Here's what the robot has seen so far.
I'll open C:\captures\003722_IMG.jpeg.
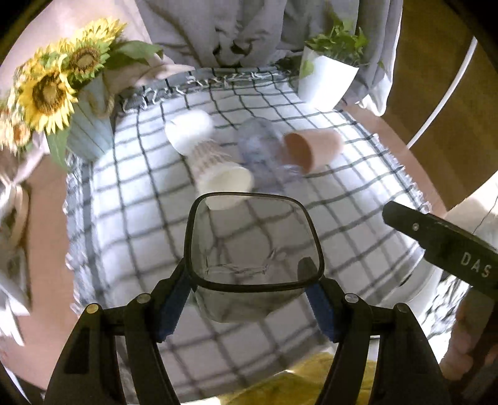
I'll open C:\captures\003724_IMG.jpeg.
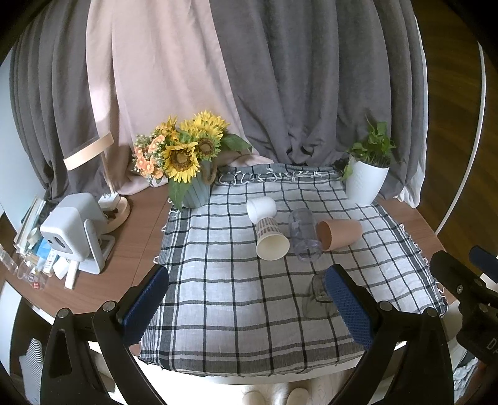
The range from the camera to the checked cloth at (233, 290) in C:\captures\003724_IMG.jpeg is 14 inches.
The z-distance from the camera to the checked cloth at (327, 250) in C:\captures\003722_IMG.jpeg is 10 inches.
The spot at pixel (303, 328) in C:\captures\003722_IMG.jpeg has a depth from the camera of 8 inches.
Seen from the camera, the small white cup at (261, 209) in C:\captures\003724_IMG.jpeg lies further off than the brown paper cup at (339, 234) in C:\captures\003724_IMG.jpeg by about 3 inches.
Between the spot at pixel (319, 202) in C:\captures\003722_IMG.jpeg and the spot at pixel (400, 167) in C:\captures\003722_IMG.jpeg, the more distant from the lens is the spot at pixel (400, 167) in C:\captures\003722_IMG.jpeg.
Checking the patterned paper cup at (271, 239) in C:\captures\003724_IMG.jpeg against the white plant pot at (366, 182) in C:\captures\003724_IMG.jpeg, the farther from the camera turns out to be the white plant pot.
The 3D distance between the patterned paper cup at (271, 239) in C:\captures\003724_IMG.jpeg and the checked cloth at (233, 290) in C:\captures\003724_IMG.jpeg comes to 5 inches.
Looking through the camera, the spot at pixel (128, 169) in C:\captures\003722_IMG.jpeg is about 11 inches away.
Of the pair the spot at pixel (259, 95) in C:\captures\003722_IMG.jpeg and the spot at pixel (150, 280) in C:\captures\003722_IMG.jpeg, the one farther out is the spot at pixel (259, 95) in C:\captures\003722_IMG.jpeg.
